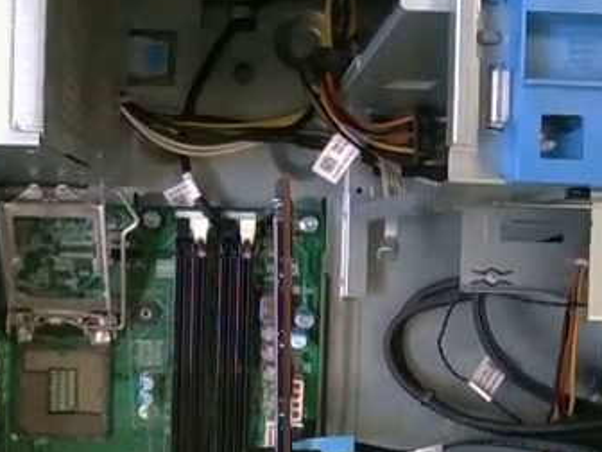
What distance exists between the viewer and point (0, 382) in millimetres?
311

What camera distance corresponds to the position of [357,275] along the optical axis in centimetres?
33.4

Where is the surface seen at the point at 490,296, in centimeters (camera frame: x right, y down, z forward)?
(8.9, 3.4, 34.5)

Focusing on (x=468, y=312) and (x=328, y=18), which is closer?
(x=328, y=18)

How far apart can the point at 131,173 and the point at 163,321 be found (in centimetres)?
7.2

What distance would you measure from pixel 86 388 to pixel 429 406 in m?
0.16

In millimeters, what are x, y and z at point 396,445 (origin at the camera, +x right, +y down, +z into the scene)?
(46, 107, 345)

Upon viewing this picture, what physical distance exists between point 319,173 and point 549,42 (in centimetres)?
13.7

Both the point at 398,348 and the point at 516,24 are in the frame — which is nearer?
the point at 516,24

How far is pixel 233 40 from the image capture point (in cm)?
33.5

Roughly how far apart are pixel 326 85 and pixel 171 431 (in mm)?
167

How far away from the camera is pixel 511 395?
34.3 cm

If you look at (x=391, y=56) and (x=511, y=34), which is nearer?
(x=511, y=34)

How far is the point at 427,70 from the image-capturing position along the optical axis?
0.25m

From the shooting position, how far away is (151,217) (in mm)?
319

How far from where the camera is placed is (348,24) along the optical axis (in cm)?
29.5

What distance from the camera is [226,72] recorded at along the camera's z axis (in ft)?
1.10

